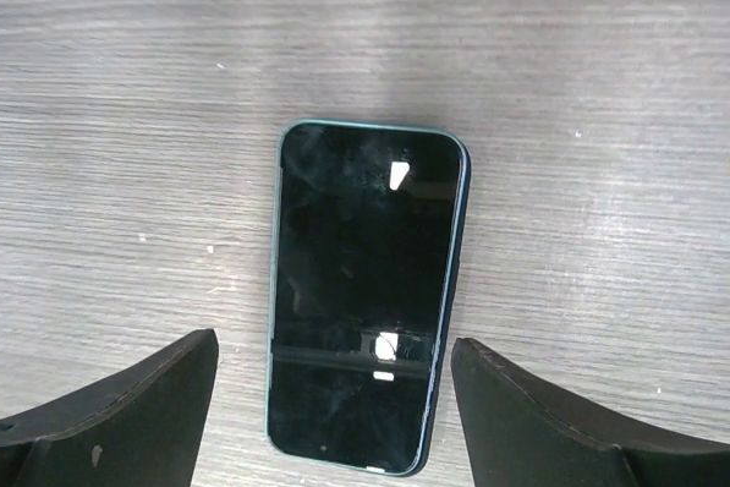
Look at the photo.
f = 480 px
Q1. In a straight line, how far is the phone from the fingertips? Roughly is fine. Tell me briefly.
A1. Something like 2 in.

